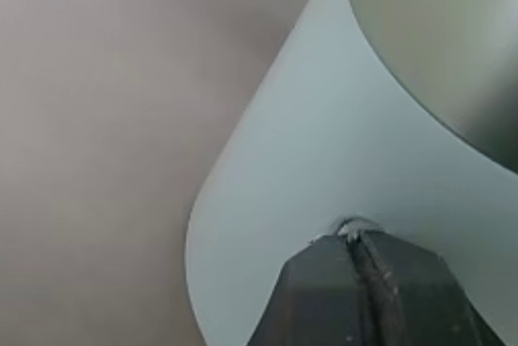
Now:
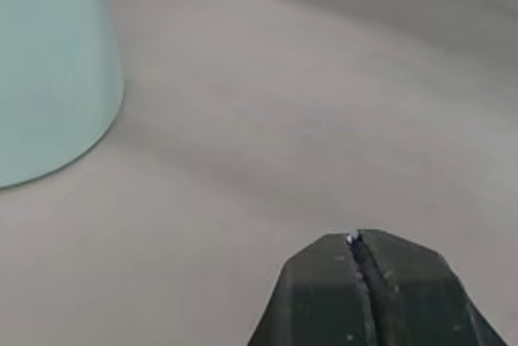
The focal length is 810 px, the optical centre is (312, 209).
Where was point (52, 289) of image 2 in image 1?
[5, 216]
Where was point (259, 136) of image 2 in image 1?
hidden
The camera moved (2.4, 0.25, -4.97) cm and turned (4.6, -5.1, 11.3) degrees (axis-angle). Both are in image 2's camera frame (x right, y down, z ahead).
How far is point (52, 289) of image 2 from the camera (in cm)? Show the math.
Match in image 1: (5, 216)
Lens distortion: small
Corrected for the turn = (5, 216) rotated by (-4.6, 5.1, -11.3) degrees = (96, 332)
Parallax in x = 96 - 52 = 44 px
Pixels from centre = 96 - 312 = -216 px
Depth = (focal length * move right - pixels from centre * move ahead) / parallax = (810 * 2.4 - (-216) * (-4.97)) / 44 = (1944 - 1073.52) / 44 = 870.48 / 44 = 19.8 cm
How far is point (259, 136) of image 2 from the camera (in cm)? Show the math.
Match in image 1: hidden, so can't triangulate
Depth by eye ≈ 24.0 cm
